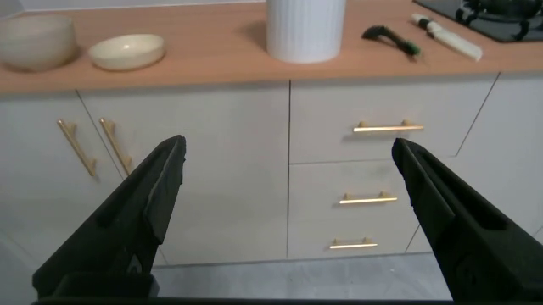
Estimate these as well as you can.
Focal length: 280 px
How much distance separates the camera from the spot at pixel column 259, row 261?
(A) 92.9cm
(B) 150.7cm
(A)
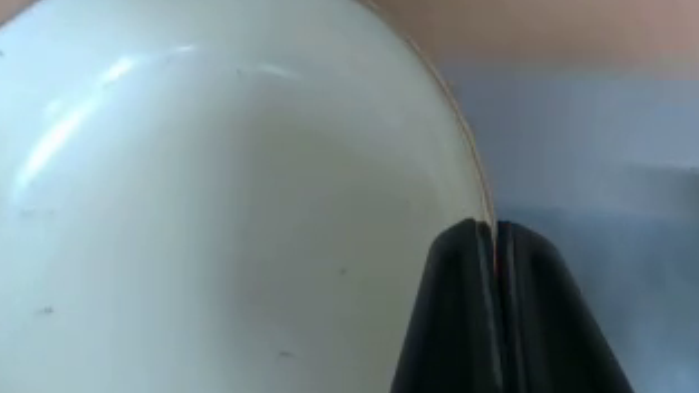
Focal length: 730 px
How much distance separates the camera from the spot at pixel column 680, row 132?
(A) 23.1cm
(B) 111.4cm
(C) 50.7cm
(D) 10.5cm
(C)
